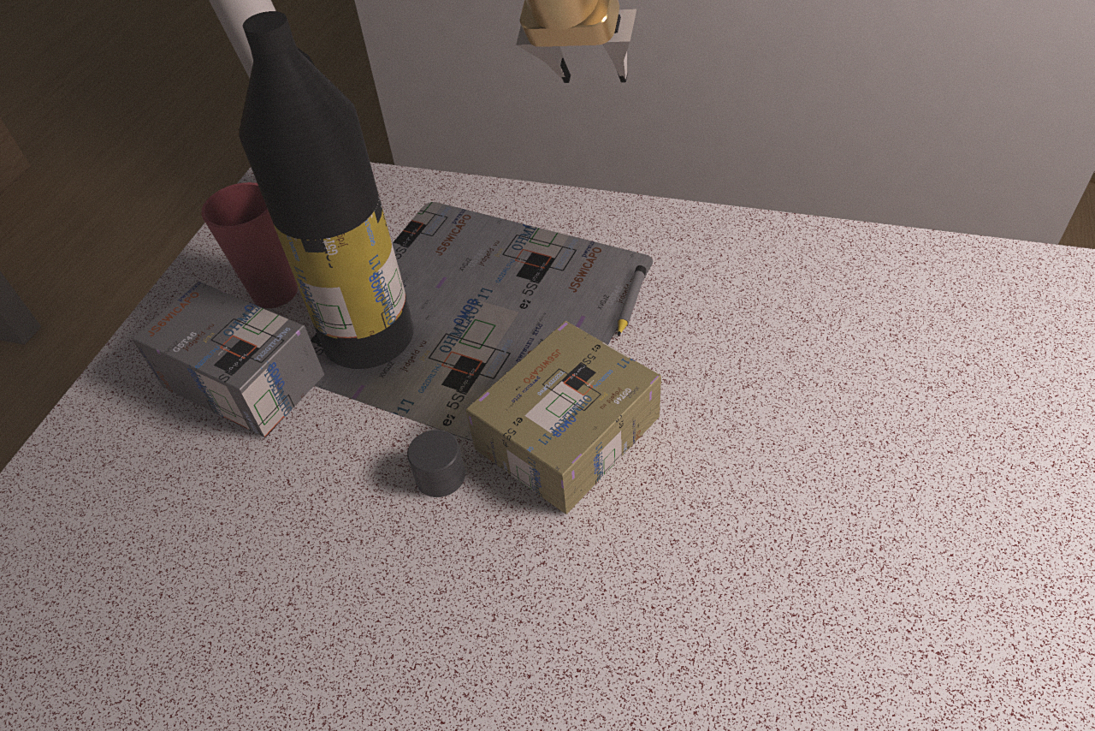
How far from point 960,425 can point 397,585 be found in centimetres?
46.9

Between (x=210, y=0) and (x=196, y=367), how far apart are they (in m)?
0.323

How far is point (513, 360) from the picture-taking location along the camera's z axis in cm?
78.5

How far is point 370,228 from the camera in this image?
2.280 feet

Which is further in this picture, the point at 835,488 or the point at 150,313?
the point at 150,313

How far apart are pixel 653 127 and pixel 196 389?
2.460 feet

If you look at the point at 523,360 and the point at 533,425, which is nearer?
the point at 533,425

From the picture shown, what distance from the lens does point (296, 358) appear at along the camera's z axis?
745mm

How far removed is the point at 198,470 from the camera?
2.393 feet

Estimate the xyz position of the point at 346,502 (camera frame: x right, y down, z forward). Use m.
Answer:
(-0.163, 0.111, 0.698)

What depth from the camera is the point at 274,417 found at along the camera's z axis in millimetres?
746

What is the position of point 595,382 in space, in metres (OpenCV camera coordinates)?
(0.039, 0.013, 0.689)

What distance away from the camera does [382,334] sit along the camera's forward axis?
0.769m

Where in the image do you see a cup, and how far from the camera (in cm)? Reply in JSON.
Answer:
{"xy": [251, 243], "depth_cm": 78.3}

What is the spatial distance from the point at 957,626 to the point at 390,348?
507 mm

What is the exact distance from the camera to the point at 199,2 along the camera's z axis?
3085 mm

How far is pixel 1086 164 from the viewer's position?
1.089m

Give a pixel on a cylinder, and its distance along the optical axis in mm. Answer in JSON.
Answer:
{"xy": [436, 463], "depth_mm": 671}

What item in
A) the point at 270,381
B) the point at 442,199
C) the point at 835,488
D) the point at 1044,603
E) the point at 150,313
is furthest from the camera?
the point at 442,199
